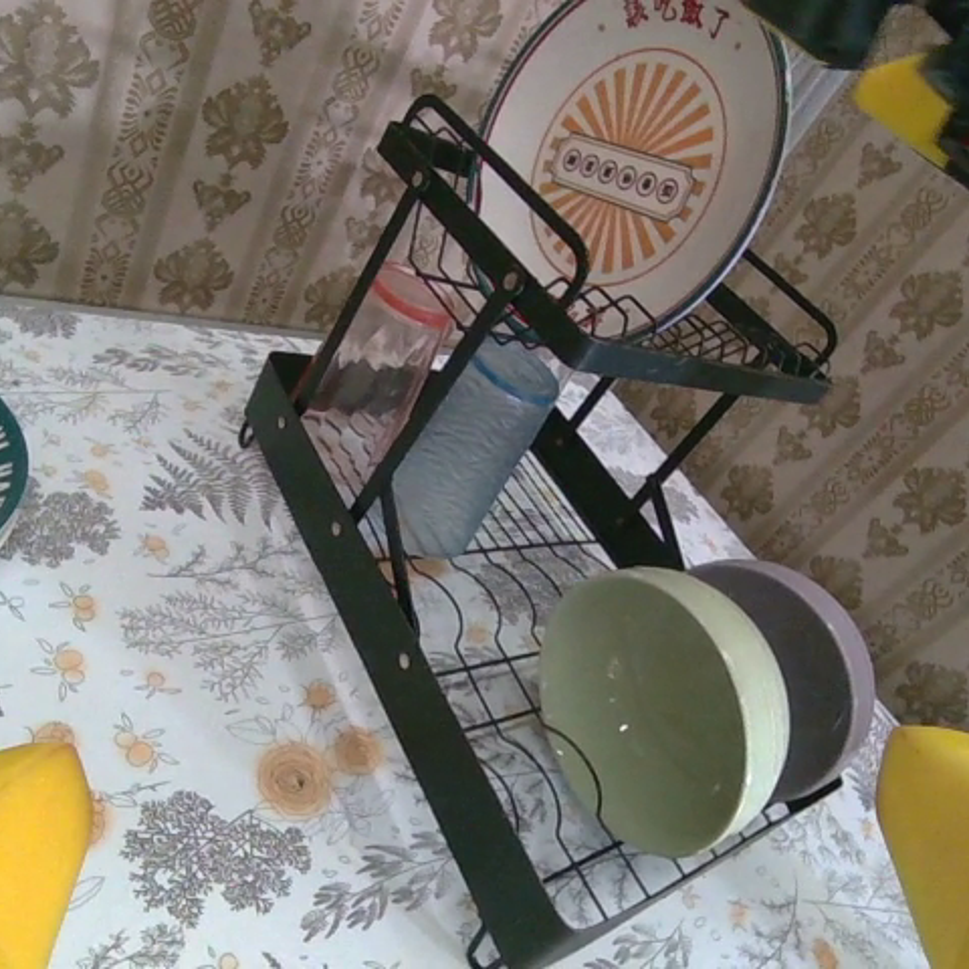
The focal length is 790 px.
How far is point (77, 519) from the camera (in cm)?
45.3
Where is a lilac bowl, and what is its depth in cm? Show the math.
Location: (810, 677)
Edge pixels: (761, 561), (835, 773)
Span in pixels = √((835 − 761)² + (773 − 561)²) = 225 px
Real span ≈ 12.8 cm
Depth = focal length × real span / span in pixels = 790 × 12.8 / 225 = 44.9 cm
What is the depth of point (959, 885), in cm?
7.9
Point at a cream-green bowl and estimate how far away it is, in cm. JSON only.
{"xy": [659, 707], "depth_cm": 46.5}
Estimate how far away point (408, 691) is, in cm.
41.5
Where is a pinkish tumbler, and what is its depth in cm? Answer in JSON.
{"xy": [376, 364], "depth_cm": 50.3}
